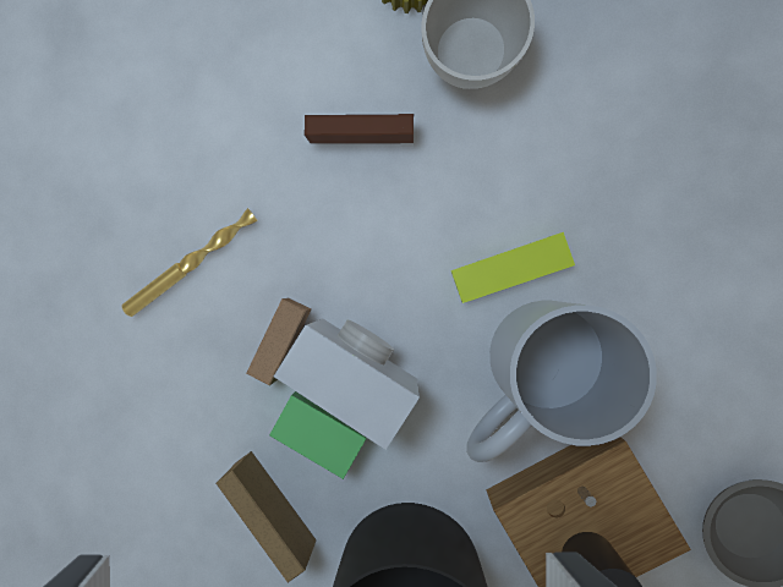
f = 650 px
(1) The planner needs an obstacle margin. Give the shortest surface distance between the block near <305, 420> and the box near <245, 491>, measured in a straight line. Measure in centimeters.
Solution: 2.5
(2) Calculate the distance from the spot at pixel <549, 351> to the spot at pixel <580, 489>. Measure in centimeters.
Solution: 8.0
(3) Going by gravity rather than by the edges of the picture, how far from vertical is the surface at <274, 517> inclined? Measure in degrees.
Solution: 1
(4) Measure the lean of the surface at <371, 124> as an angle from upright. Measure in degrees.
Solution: 90
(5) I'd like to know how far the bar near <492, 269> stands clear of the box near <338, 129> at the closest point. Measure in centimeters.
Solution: 8.1
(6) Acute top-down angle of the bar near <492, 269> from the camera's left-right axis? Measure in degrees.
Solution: 19
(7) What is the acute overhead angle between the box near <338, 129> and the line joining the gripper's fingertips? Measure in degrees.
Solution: 2
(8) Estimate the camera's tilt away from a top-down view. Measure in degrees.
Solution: 2
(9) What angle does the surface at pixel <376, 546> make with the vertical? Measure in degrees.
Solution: 1
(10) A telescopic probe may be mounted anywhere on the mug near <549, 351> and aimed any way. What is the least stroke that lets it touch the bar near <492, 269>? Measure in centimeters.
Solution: 1.3
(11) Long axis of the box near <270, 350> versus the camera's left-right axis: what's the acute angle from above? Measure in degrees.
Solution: 64
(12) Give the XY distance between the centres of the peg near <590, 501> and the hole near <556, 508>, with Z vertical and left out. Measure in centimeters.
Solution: 1.7
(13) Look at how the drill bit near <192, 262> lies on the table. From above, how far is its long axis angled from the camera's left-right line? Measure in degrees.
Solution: 36
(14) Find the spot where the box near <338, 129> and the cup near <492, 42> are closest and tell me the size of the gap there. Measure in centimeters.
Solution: 2.5
